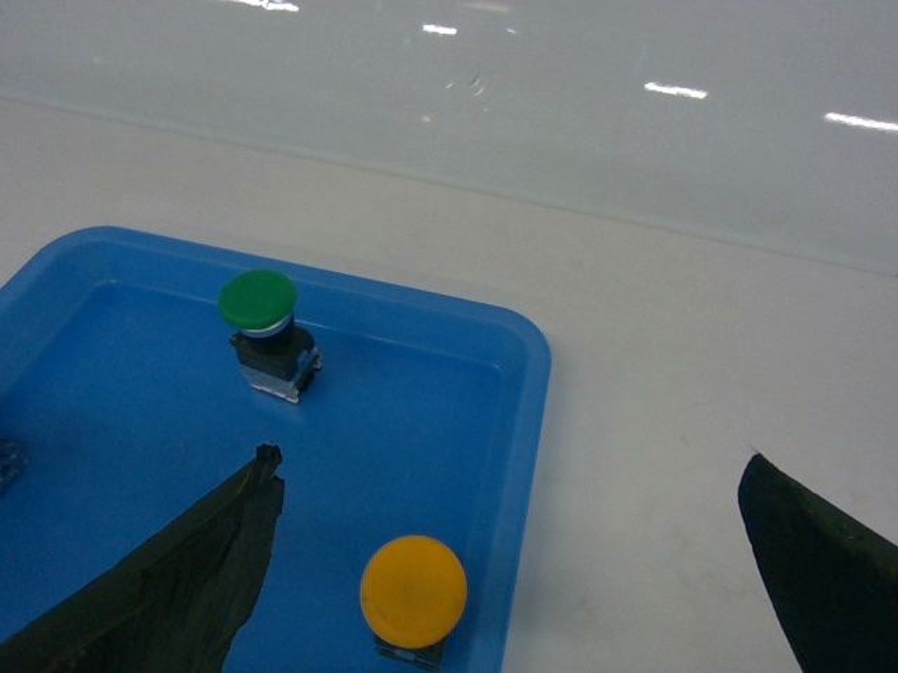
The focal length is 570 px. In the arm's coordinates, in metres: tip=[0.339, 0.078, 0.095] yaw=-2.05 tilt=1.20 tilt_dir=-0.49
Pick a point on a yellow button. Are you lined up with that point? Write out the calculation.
Yellow button: pixel (411, 589)
Going straight down, the gripper lands at: (472, 660)
Gap right in the picture ≈ -0.023 m
Gap up in the picture ≈ 0.014 m
Picture right, in the arm's axes = (cos(yaw), sin(yaw)) = (cos(-2.05), sin(-2.05)) = (-0.461, -0.887)
Picture up, in the arm's axes = (-sin(yaw), cos(yaw)) = (0.887, -0.461)
Move = gap right · picture right + gap up · picture up = -0.023 · (-0.461, -0.887) + 0.014 · (0.887, -0.461) = (0.023, 0.014) m
New position = tip + move = (0.339, 0.078) + (0.023, 0.014) = (0.362, 0.092) m
Distance to move = √(0.023² + 0.014²) = 0.027 m
Lined up (within 0.02 m)? 0.027 ≥ 0.02, so no
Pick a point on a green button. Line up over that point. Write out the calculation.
Green button: pixel (258, 299)
Going straight down, the gripper lands at: (472, 660)
Gap right in the picture ≈ -0.107 m
Gap up in the picture ≈ 0.145 m
Picture right, in the arm's axes = (cos(yaw), sin(yaw)) = (cos(-2.05), sin(-2.05)) = (-0.461, -0.887)
Picture up, in the arm's axes = (-sin(yaw), cos(yaw)) = (0.887, -0.461)
Move = gap right · picture right + gap up · picture up = -0.107 · (-0.461, -0.887) + 0.145 · (0.887, -0.461) = (0.178, 0.028) m
New position = tip + move = (0.339, 0.078) + (0.178, 0.028) = (0.517, 0.106) m
Distance to move = √(0.178² + 0.028²) = 0.180 m
Already lined up (within 0.02 m)? 0.180 ≥ 0.02, so no
